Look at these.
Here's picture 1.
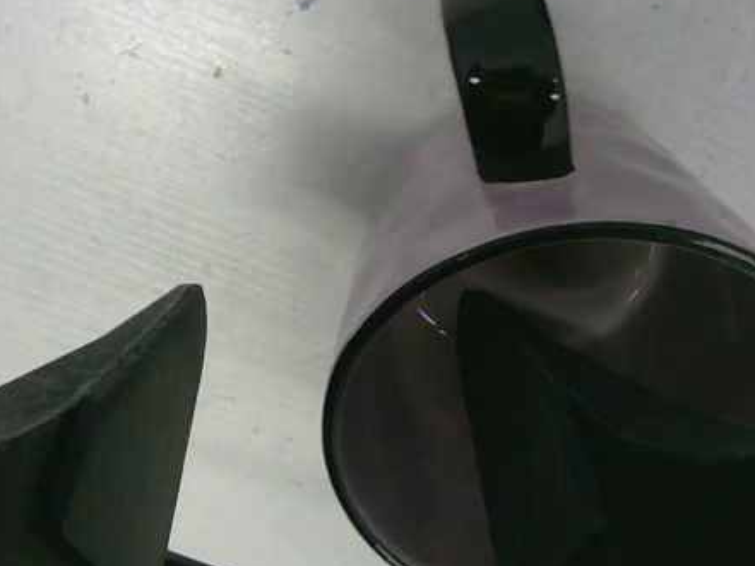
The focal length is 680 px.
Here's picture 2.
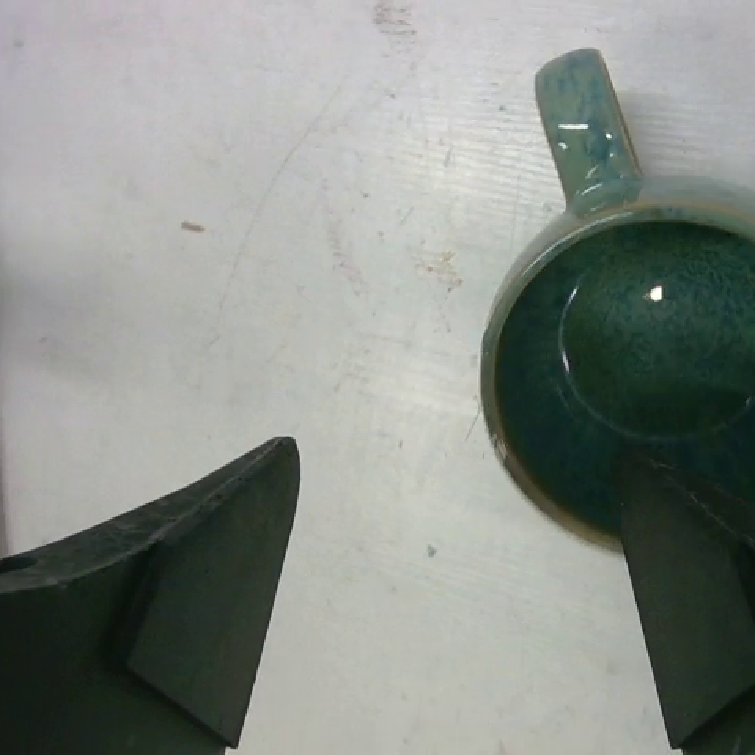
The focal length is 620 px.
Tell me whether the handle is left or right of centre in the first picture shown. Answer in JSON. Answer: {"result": "right"}
